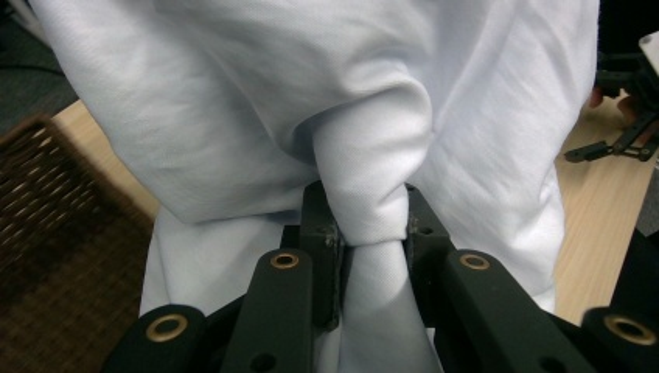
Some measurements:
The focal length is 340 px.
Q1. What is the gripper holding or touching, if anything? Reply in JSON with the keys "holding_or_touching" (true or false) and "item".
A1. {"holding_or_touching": true, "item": "white cloth"}

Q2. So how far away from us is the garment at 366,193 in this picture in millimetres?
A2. ~78 mm

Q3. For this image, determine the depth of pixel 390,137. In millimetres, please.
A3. ~79 mm

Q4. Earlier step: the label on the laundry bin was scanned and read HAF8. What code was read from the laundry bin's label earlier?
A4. The code was HAF8.

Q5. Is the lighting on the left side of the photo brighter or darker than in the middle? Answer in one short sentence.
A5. The left side is darker than the middle.

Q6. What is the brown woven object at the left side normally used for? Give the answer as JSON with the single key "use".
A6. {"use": "holding or storing items"}

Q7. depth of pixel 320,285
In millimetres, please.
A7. ~77 mm

